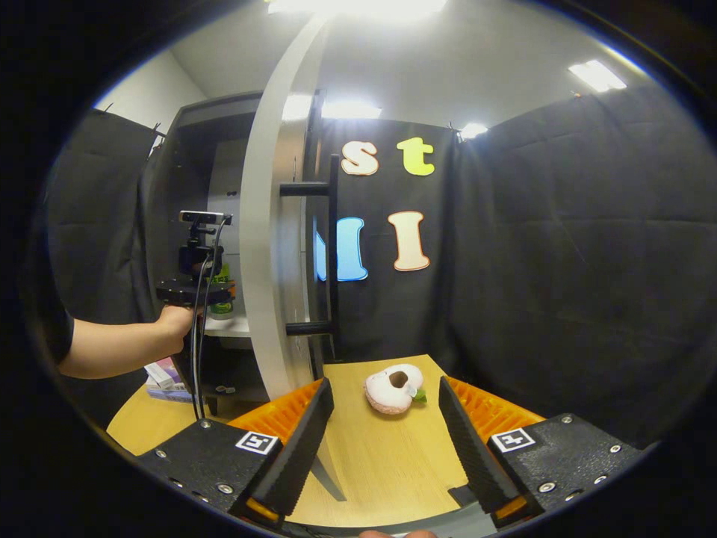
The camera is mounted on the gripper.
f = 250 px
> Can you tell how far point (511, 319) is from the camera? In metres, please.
0.747 metres
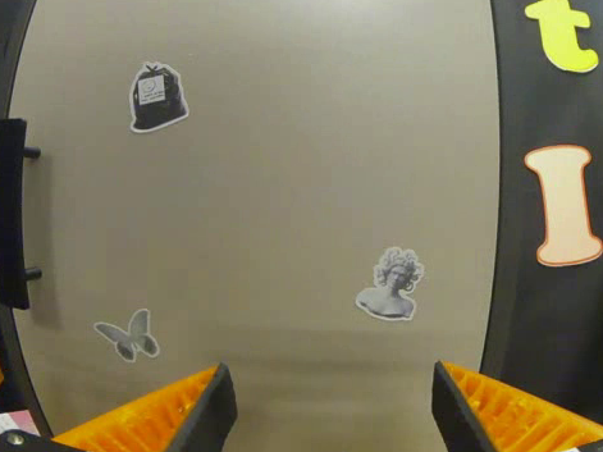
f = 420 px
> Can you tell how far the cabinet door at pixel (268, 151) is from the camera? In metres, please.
0.254 metres
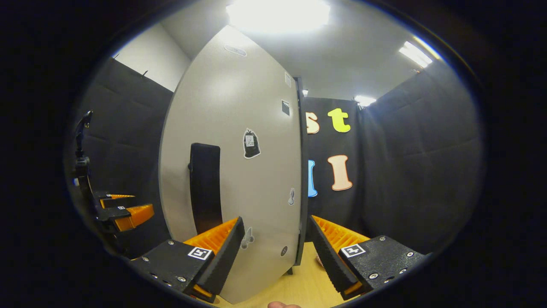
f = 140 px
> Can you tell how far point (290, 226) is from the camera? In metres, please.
0.318 metres
